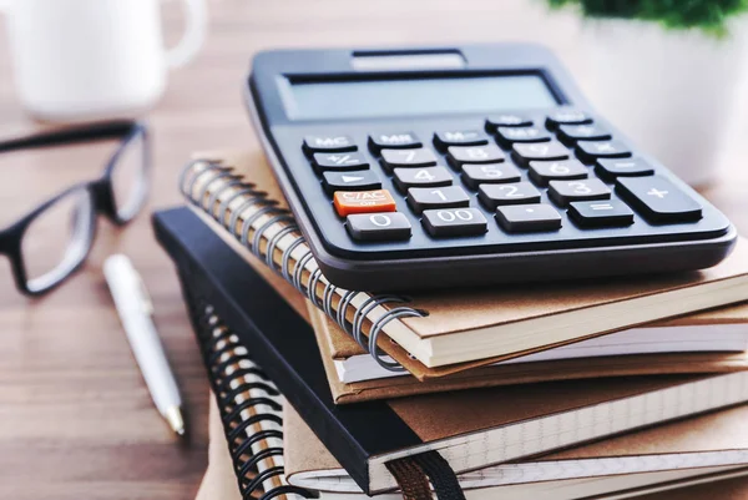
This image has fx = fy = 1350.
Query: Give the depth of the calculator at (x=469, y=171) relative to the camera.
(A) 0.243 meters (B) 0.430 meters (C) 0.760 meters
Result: B
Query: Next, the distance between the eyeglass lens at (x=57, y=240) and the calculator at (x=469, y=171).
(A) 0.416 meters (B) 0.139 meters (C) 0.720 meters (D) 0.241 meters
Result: D
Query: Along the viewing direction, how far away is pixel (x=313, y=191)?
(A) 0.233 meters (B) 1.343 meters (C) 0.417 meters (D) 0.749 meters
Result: C
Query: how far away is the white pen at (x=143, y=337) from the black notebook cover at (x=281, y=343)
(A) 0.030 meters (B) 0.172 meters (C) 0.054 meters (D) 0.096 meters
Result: D
